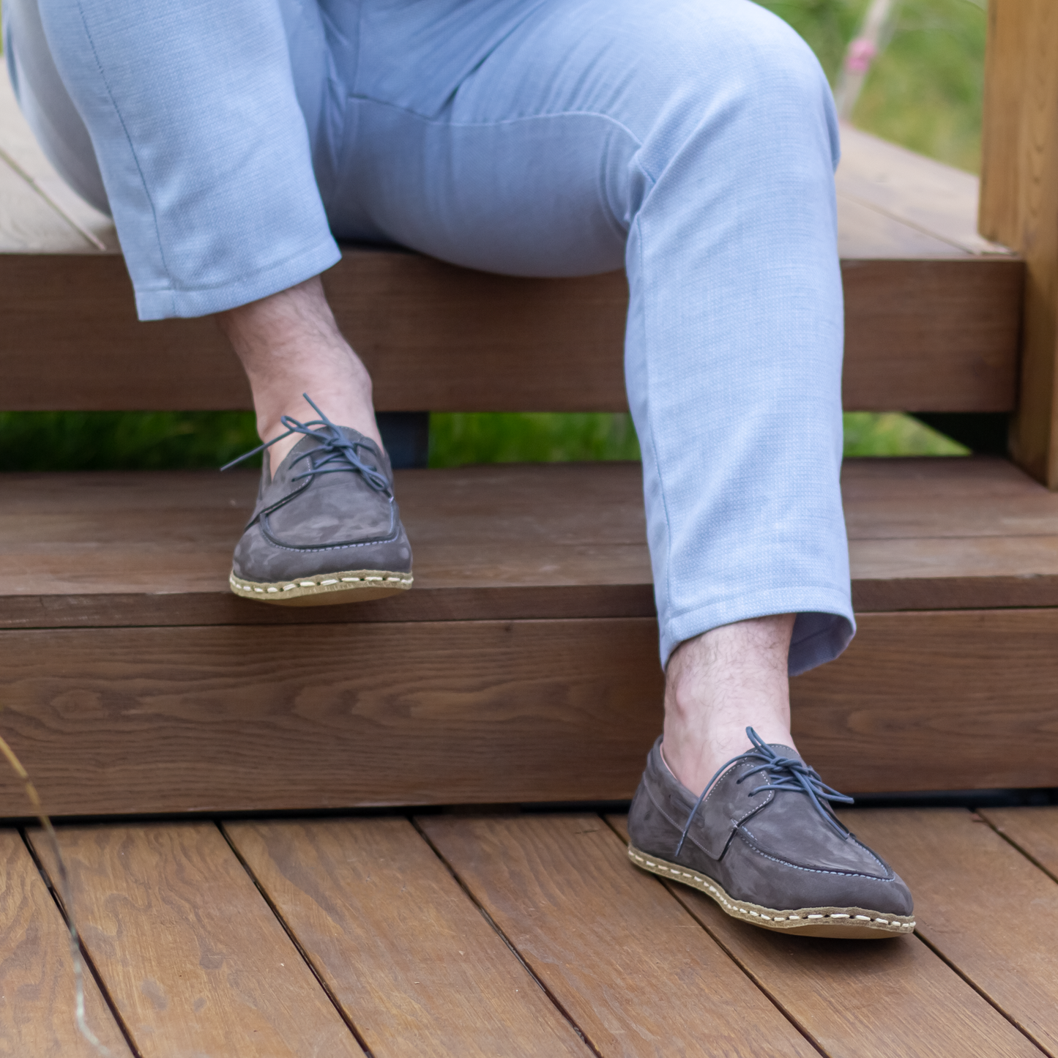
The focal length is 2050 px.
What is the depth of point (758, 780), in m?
1.27
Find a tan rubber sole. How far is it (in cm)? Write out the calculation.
Location: (783, 919)
Endpoints: (629, 858), (910, 932)
Span in pixels = sqrt((910 - 629)**2 + (932 - 858)**2) = 291 px
Physical span ~ 17.8 cm
Depth = focal length * physical span / span in pixels = 2050 * 17.8 / 291 = 125.4 cm
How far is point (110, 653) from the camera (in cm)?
138.3
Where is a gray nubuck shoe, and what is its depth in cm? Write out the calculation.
Location: (766, 846)
Endpoints: (639, 787), (914, 925)
Span in pixels = sqrt((914 - 639)**2 + (925 - 787)**2) = 308 px
Physical span ~ 19.0 cm
Depth = focal length * physical span / span in pixels = 2050 * 19.0 / 308 = 126.5 cm
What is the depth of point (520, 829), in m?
1.44
